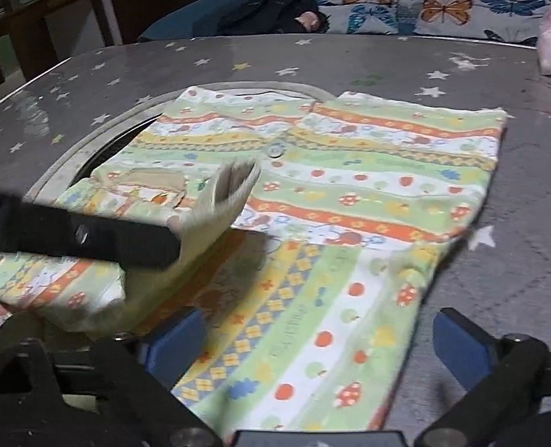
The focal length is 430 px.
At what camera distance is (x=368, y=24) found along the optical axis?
1541 mm

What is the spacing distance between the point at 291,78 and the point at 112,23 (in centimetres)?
265.6

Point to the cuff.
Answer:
(230, 191)

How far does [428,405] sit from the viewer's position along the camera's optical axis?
0.550 feet

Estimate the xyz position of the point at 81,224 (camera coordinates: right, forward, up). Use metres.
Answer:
(-0.061, 0.127, -0.001)

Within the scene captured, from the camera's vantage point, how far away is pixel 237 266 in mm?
242

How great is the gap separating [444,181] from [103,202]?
24.8cm

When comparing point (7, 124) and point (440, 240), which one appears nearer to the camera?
point (440, 240)

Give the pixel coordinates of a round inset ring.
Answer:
[86,150]

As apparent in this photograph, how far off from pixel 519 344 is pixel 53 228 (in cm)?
12.9

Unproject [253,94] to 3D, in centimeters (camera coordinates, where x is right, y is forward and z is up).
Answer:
(-2.6, 45.7, 14.1)

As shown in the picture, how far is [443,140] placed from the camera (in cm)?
31.5

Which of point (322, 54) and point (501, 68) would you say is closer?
point (501, 68)

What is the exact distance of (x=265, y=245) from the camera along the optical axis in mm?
248

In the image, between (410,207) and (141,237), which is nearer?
(141,237)

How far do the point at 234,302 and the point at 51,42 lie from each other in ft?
11.12

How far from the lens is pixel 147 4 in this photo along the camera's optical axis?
2.53 metres

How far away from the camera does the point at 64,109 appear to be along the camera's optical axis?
554 millimetres

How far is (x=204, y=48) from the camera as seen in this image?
2.063 ft
